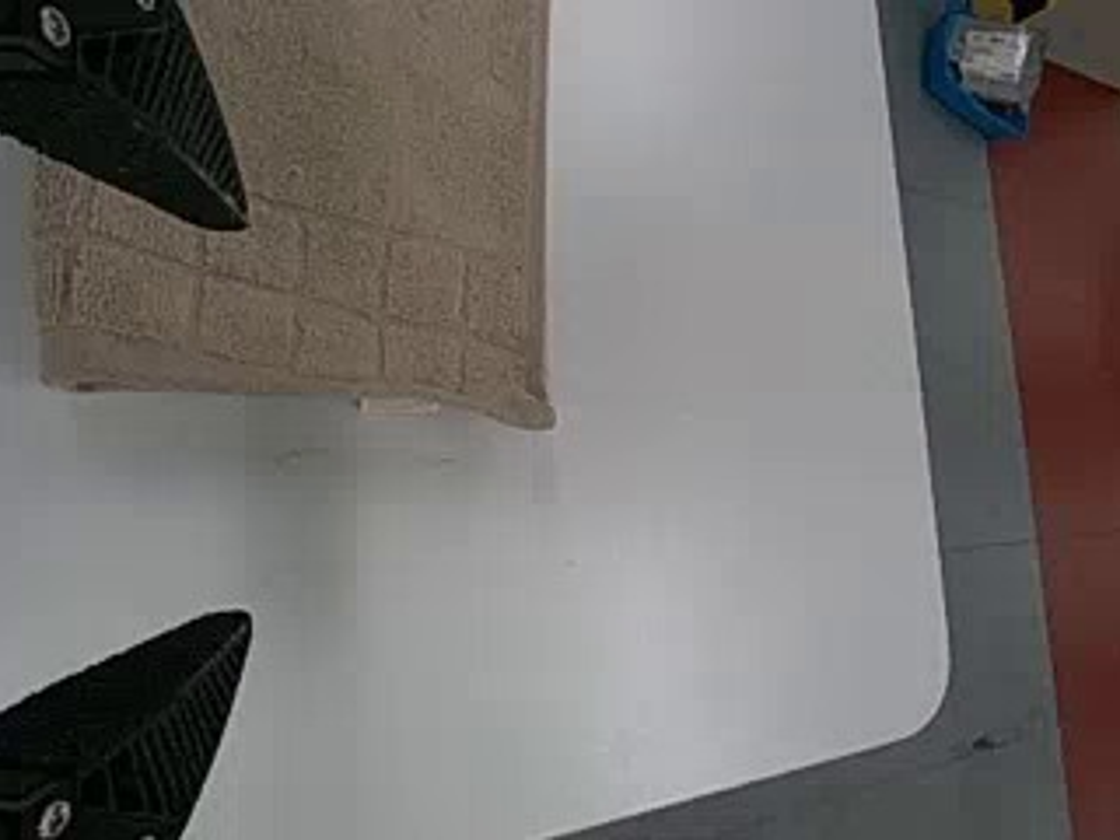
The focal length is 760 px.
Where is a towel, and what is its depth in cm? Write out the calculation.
Pixel: (372, 299)
Edge pixels: (36, 215), (540, 215)
Size in the image = 540 - 36 = 504 px
Physical size ≈ 17.0 cm
Distance from the camera = focal length · physical size / size in the image = 760 · 17.0 / 504 = 25.6 cm
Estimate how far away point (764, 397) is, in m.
0.35
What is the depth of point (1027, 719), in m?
1.71
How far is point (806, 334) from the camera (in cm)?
37.0
